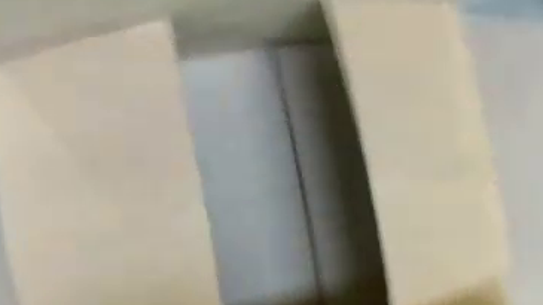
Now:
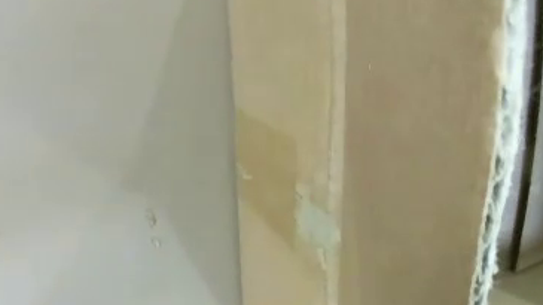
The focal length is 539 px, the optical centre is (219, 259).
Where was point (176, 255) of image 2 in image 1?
out of view
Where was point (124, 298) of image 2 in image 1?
out of view
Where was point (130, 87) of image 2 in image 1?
out of view
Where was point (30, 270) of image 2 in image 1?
out of view
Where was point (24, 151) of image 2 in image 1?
out of view
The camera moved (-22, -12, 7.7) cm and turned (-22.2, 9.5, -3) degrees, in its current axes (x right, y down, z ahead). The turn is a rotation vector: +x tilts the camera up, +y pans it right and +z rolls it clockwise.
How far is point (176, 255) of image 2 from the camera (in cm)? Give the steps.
Match in image 1: out of view, so can't triangulate
Depth ≈ 28.8 cm
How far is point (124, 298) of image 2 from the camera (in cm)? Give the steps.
Match in image 1: out of view, so can't triangulate
Depth ≈ 28.8 cm
